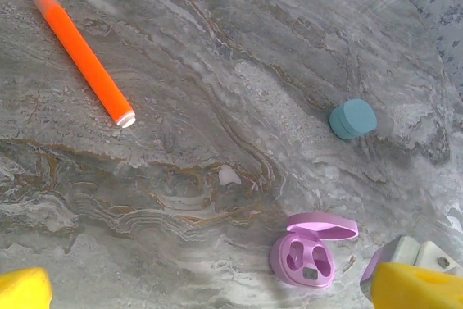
Prompt: Does moving the orange pen-like stick @ column 82, row 52 to the image centre require increasing its x-coordinate?
Response: Yes

Prompt: If a spotlight crossed the photo starting at the left edge, would it light the orange pen-like stick @ column 82, row 52 after or before lighting the centre?
Response: Before

